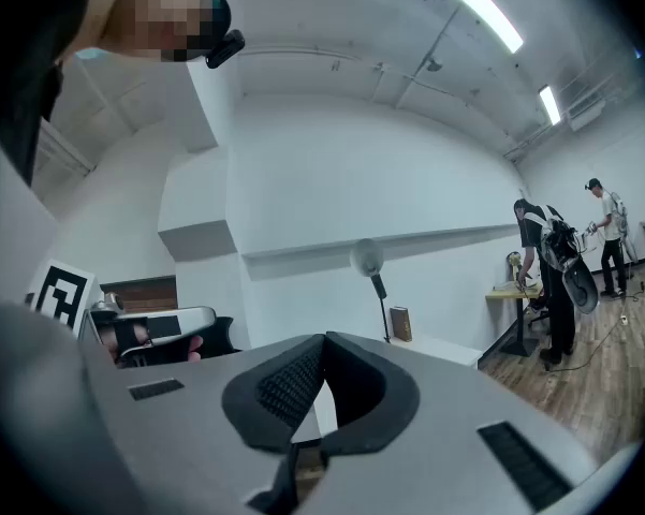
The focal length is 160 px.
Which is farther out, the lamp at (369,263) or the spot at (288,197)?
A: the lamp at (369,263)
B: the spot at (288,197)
B
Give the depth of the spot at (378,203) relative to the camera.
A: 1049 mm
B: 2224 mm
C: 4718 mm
A
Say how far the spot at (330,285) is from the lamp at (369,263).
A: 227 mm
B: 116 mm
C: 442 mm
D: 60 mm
C
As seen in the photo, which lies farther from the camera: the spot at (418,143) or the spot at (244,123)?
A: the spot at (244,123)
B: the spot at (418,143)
B
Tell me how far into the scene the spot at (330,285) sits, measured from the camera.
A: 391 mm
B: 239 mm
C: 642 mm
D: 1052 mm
D
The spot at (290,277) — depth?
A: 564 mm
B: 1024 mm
B
